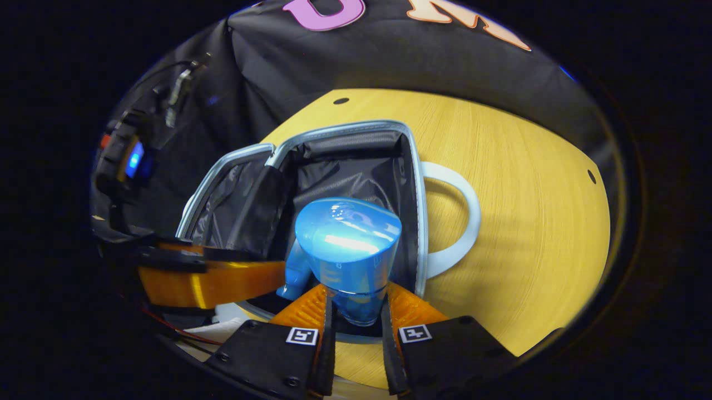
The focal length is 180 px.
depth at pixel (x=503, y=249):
18cm
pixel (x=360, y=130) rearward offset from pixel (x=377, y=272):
19cm
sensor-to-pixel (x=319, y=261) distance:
7cm
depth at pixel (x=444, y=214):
24cm
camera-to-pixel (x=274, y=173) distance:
26cm
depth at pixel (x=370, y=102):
48cm
